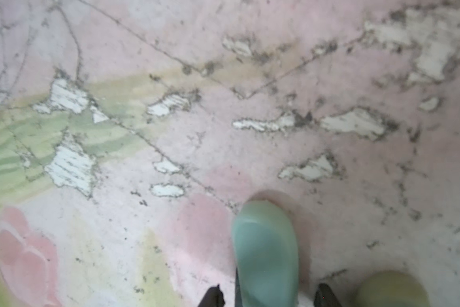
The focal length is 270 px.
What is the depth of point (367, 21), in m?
0.069
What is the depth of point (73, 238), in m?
0.130
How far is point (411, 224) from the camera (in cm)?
8.1
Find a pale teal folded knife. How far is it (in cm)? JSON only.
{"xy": [265, 245], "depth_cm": 8.7}
